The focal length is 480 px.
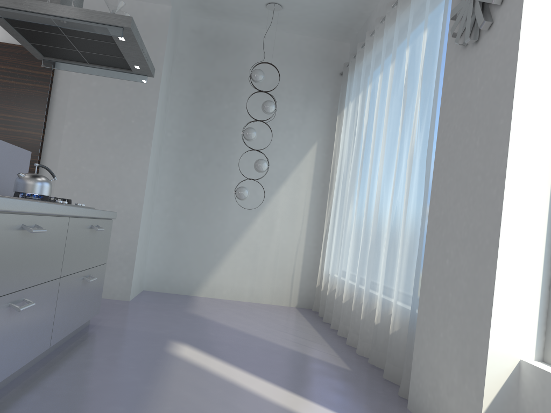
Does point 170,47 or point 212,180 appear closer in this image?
point 170,47

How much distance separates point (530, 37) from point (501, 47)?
0.15 metres

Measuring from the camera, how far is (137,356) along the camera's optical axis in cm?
308

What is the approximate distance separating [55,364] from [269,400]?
1249 millimetres

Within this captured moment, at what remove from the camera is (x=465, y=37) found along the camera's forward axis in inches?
98.4

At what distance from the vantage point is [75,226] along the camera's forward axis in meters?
2.90

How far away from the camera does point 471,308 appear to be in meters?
2.20

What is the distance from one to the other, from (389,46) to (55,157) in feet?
11.5

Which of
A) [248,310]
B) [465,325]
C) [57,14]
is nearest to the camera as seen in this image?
[465,325]

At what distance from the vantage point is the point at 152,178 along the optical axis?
5.43 metres

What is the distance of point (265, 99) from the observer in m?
6.13

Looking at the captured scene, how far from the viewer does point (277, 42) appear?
6177 millimetres

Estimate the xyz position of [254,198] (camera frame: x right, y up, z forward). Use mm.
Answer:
(-270, 99, 6059)

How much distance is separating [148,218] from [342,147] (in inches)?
94.3

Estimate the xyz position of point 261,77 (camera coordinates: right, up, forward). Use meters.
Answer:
(-0.16, 1.46, 5.41)

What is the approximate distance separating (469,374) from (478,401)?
13 centimetres

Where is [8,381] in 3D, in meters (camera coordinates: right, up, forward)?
(-1.32, -0.86, 2.35)

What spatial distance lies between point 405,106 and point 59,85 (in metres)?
3.59

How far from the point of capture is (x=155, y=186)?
572 centimetres

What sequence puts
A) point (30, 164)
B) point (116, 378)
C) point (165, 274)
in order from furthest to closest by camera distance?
point (165, 274) > point (30, 164) > point (116, 378)

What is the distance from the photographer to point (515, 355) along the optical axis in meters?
2.04

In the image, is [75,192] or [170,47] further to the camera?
[170,47]

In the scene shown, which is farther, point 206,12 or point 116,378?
point 206,12
